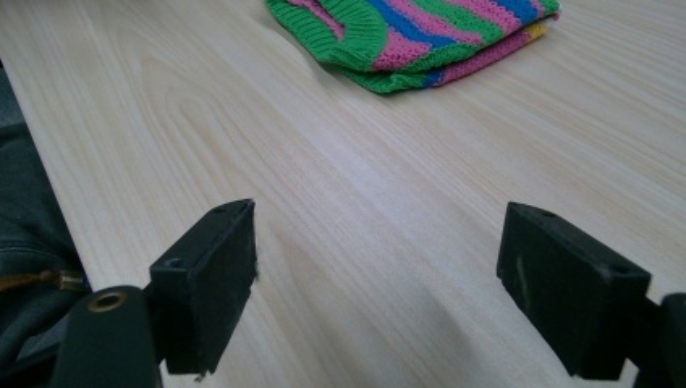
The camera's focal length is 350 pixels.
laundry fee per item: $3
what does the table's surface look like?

it has a pale wood grain with fine streaks running across it.

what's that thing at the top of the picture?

a folded knitted garment

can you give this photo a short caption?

colourful knitwear on a table

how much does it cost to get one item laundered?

it costs $3 per item.

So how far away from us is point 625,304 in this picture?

6.1 cm

